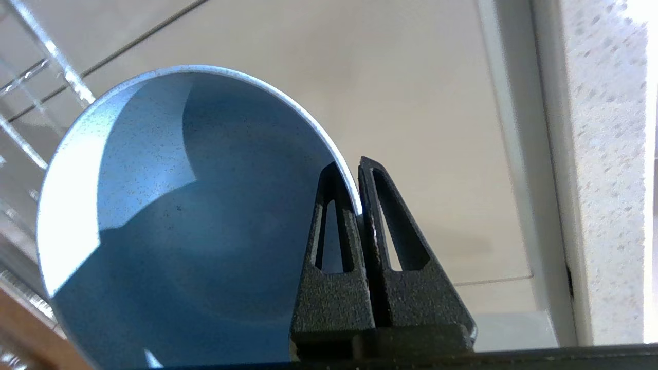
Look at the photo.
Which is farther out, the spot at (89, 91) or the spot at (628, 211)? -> spot at (89, 91)
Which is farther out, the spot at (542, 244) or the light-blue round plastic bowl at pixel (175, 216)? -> spot at (542, 244)
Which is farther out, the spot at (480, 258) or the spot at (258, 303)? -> spot at (480, 258)
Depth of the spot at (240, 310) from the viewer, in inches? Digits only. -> 6.6
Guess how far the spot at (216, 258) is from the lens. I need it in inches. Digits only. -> 6.8
